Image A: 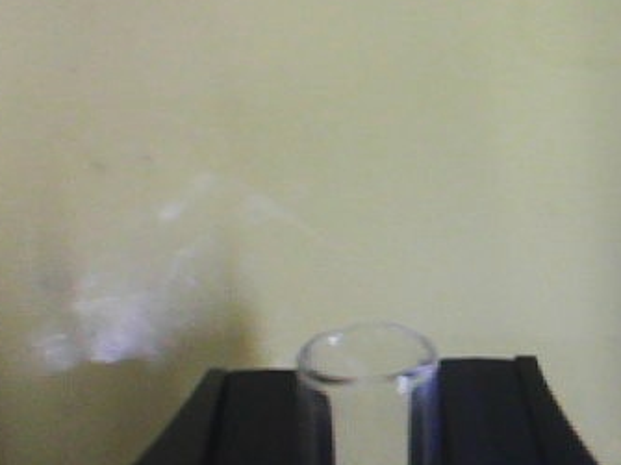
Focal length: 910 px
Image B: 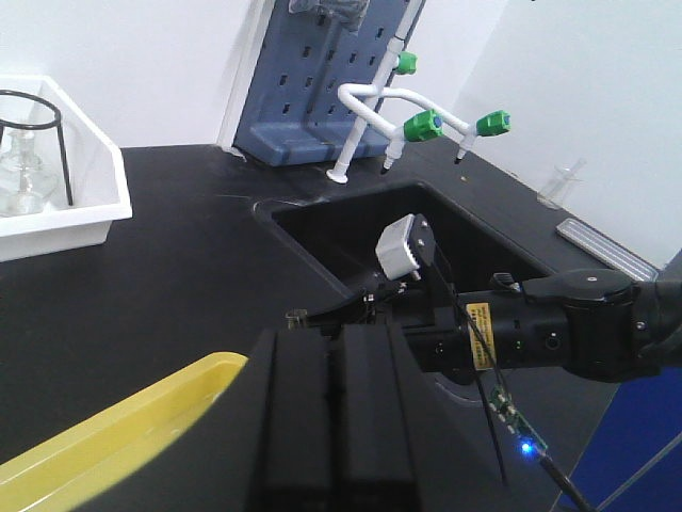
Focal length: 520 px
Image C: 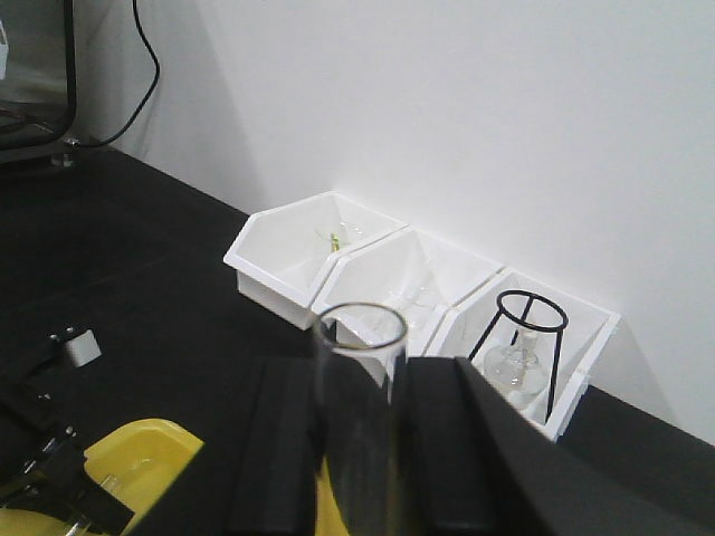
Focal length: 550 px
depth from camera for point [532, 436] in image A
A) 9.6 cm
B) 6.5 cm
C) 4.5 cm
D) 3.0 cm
A
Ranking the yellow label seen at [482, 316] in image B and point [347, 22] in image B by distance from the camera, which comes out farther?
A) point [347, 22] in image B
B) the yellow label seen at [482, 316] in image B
A
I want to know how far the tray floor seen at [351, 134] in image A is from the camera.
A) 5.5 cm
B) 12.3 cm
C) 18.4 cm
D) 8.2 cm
C
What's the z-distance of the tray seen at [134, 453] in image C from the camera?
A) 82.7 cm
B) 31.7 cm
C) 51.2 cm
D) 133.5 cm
C
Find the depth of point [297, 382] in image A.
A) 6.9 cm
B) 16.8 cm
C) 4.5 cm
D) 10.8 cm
D
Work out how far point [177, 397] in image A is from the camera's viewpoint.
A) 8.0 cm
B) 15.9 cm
B
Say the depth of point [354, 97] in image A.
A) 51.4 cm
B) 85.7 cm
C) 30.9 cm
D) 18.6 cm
D
